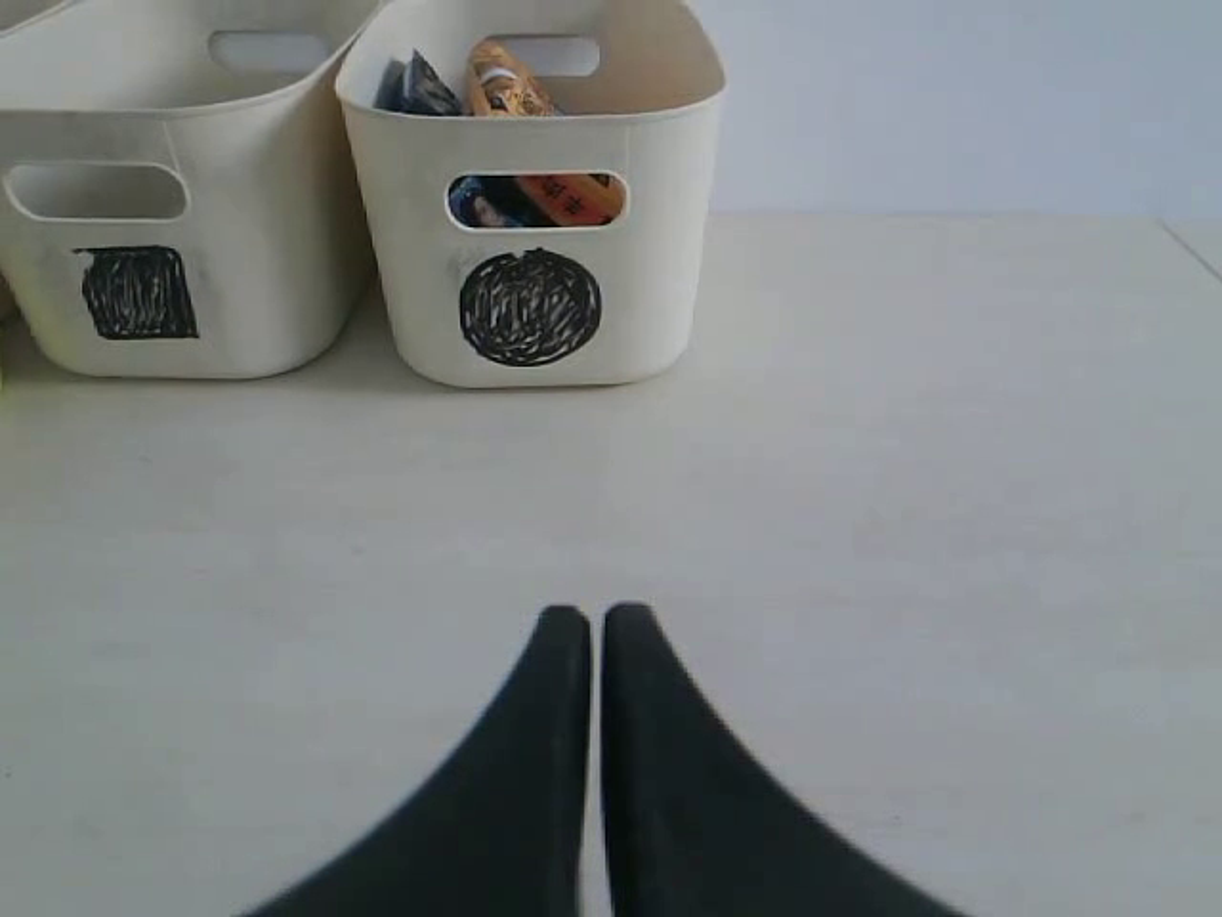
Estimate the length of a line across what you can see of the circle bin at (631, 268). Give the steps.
True size ≈ 15.9 cm
Edges: (363, 194), (709, 194)
Size in the image = 709 − 363 = 346 px
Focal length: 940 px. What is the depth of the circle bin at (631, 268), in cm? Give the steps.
Depth = focal length × true size ÷ size in the image = 940 × 15.9 ÷ 346 = 43.2 cm
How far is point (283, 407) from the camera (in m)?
0.475
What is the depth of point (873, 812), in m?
0.295
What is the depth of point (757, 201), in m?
0.671
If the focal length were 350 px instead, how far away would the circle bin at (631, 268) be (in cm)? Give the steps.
Depth = focal length × true size ÷ size in the image = 350 × 15.9 ÷ 346 = 16.1 cm
